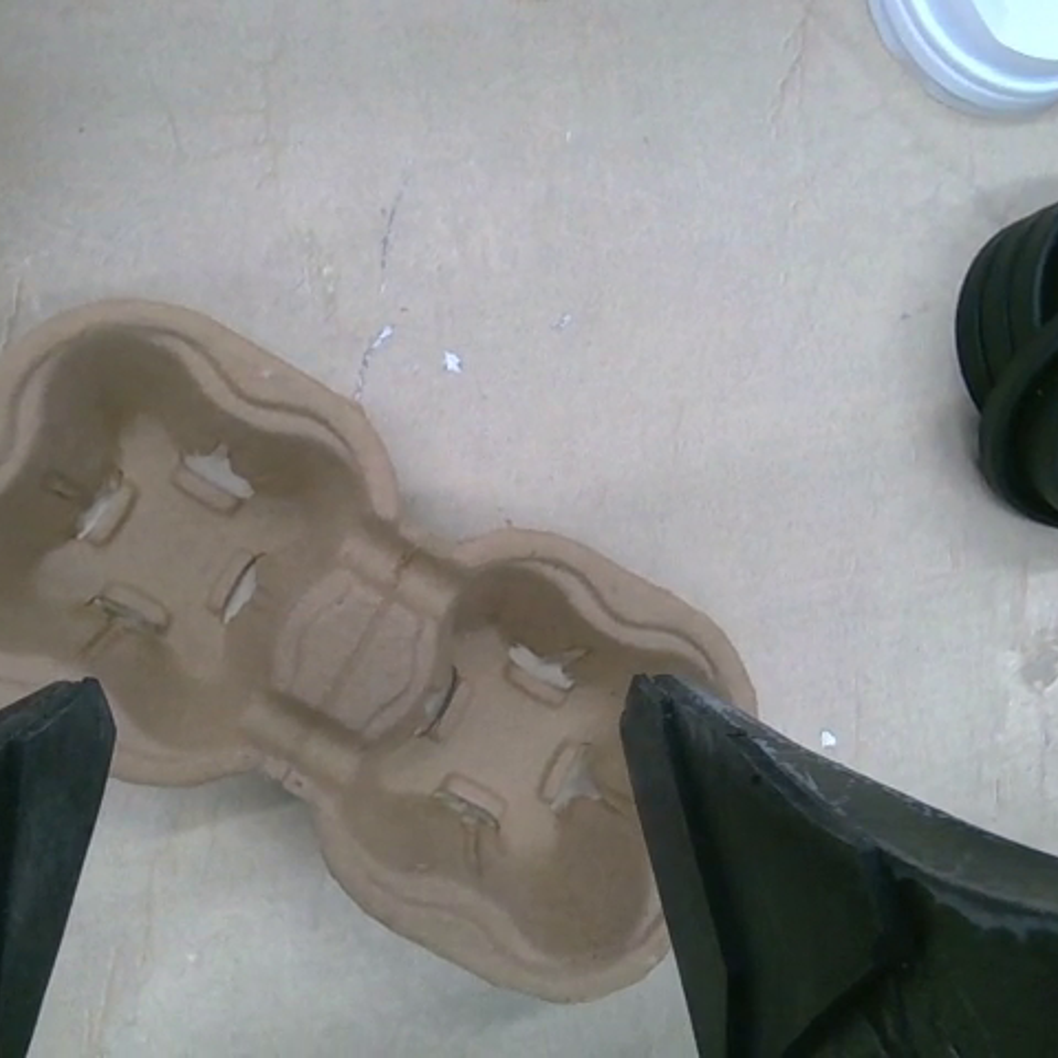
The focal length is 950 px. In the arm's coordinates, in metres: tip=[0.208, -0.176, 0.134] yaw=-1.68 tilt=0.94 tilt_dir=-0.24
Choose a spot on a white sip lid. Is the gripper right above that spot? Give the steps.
White sip lid: pixel (999, 54)
Going straight down, the gripper lands at: (329, 677)
Offset right in the image ≈ 0.210 m
Offset up in the image ≈ 0.193 m
Image right, in the arm's axes = (cos(yaw), sin(yaw)) = (cos(-1.68), sin(-1.68)) = (-0.109, -0.994)
Image up, in the arm's axes = (-sin(yaw), cos(yaw)) = (0.994, -0.109)
Move = offset right × image right + offset up × image up = 0.210 × (-0.109, -0.994) + 0.193 × (0.994, -0.109) = (0.169, -0.230) m
Goal = tip + move = (0.208, -0.176) + (0.169, -0.230) = (0.377, -0.406) m
Length of the move = √(0.169² + (-0.230)²) = 0.285 m
Lined up (within 0.02 m)? 0.285 ≥ 0.02, so no
